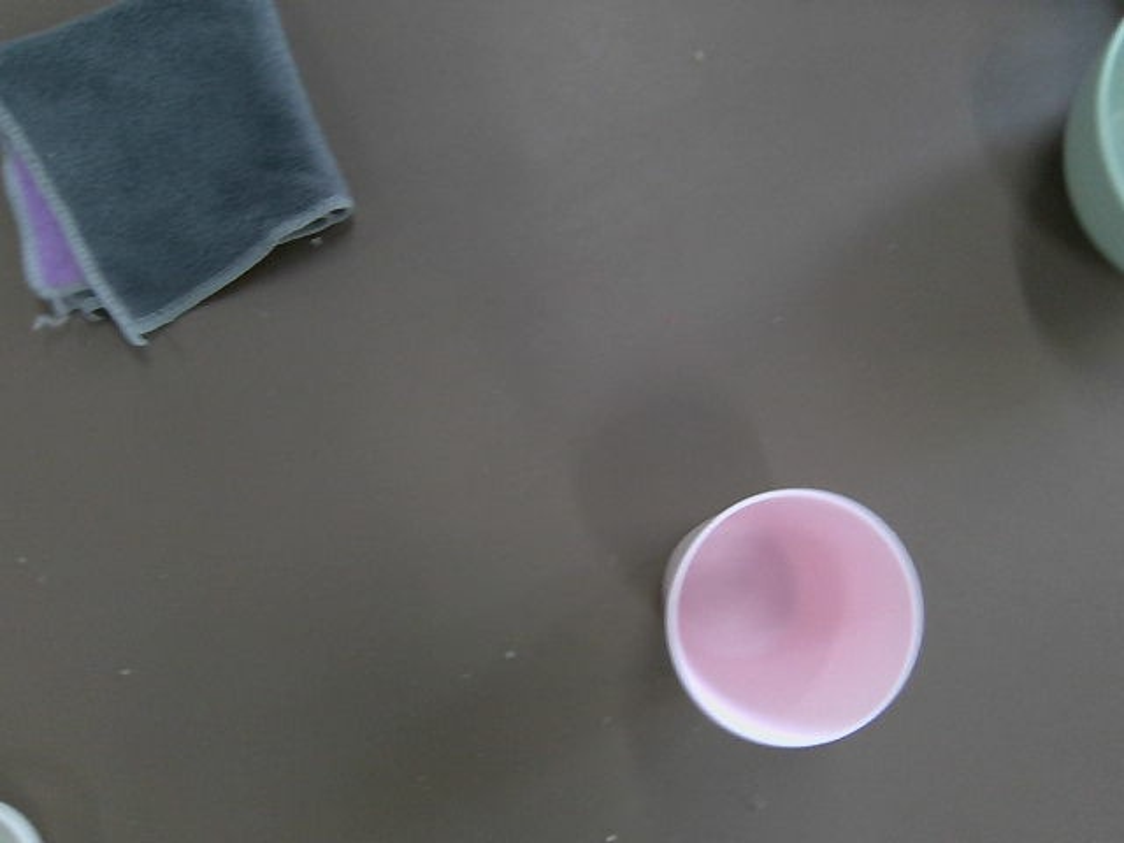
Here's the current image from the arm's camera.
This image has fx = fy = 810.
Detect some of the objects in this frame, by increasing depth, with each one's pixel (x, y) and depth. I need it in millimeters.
pink cup: [794, 617]; 320 mm
gray cloth: [158, 148]; 331 mm

